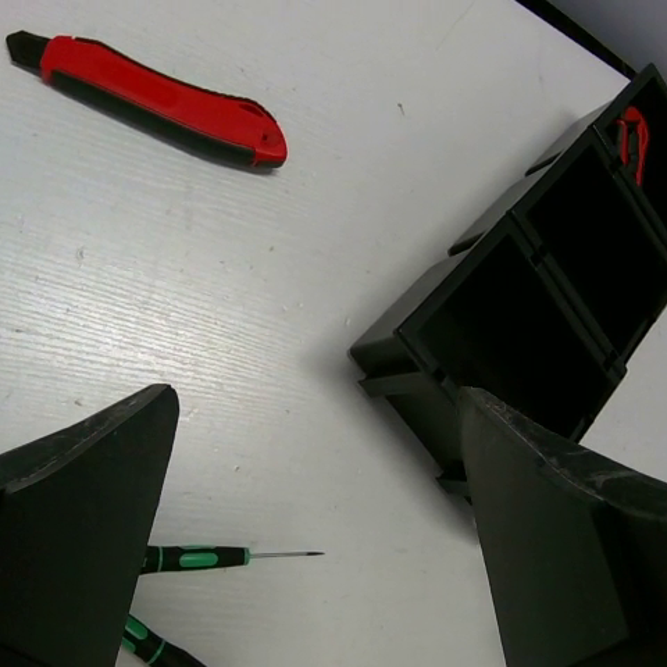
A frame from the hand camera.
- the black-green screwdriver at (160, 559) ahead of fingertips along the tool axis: 0.7 cm.
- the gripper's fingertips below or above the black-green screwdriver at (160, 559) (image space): Above.
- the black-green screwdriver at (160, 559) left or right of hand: Left.
